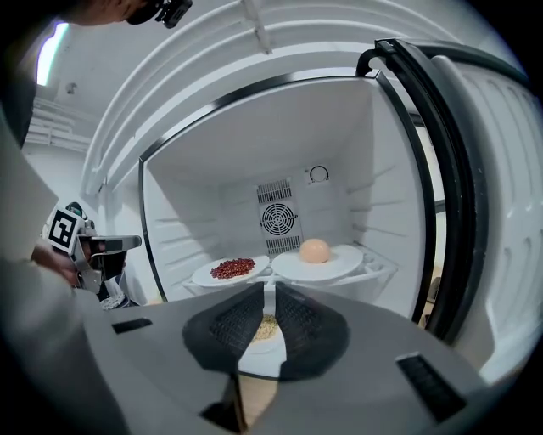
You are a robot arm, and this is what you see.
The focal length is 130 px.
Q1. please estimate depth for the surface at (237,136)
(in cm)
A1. Roughly 17.2 cm from the viewpoint.

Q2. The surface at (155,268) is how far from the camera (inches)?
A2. I'd estimate 6.8 in.

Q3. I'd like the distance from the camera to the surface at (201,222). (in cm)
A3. 29.4 cm.

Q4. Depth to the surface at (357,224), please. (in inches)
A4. Close to 9.3 in.

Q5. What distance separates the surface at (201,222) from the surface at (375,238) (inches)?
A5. 14.3 in or so.

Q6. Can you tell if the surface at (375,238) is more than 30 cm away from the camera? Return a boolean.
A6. false

